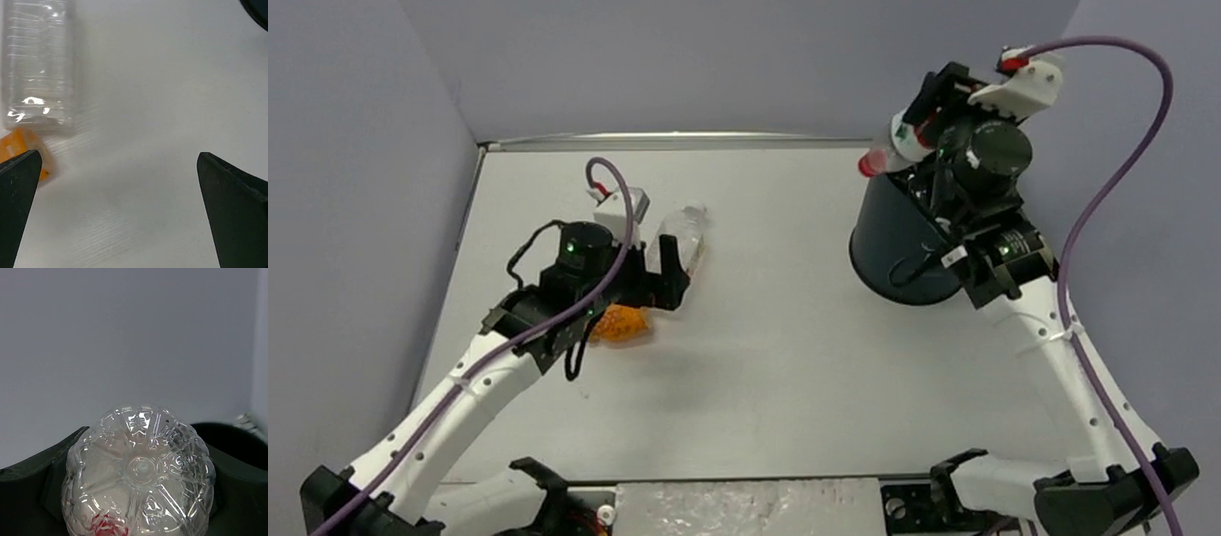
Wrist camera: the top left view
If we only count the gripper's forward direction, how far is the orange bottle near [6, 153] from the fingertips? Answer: 2.6 in
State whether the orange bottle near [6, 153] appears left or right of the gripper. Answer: left
